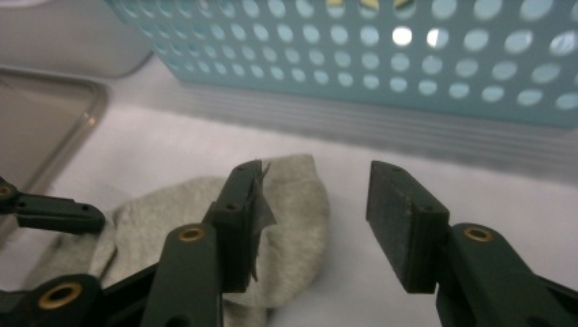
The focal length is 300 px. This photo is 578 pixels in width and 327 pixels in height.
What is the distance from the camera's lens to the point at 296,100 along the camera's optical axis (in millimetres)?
204

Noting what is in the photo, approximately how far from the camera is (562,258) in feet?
0.41

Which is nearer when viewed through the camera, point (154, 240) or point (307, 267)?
point (307, 267)

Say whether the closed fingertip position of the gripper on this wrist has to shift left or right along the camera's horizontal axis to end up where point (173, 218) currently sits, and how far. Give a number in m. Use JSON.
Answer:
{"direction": "left", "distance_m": 0.075}

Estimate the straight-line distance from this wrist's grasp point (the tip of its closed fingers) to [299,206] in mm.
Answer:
35

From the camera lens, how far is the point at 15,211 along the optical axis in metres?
0.15

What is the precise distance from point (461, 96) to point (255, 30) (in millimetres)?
115

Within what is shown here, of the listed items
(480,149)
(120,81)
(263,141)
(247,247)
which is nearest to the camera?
(247,247)

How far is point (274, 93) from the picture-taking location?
0.21m

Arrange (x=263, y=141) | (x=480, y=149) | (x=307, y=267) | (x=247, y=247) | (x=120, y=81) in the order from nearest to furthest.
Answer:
1. (x=247, y=247)
2. (x=307, y=267)
3. (x=480, y=149)
4. (x=263, y=141)
5. (x=120, y=81)

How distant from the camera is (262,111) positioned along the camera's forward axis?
208 millimetres

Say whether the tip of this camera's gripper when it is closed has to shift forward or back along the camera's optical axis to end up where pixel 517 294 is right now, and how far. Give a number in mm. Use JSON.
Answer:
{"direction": "back", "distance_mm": 62}

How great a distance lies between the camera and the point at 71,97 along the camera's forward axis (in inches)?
10.85

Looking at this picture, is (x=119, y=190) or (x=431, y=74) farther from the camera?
(x=119, y=190)

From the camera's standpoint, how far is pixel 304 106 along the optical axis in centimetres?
20.0

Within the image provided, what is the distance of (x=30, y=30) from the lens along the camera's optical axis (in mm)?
241

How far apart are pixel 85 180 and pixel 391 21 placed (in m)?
0.23

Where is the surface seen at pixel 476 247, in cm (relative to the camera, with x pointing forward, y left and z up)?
(6.2, -4.0, -1.8)

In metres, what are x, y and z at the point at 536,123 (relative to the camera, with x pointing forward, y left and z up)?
(0.151, -0.127, 0.021)

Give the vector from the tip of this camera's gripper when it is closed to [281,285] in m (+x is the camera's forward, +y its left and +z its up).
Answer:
(0.016, 0.012, -0.047)

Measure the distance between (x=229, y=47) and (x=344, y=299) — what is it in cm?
15.6

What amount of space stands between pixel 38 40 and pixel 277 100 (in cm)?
22.0

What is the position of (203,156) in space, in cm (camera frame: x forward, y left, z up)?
(20.1, 5.7, 0.5)

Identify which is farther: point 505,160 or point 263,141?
point 263,141

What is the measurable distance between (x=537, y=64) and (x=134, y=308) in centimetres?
16.6

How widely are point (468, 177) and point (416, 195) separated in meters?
0.09

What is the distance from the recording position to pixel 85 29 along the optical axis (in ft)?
0.75
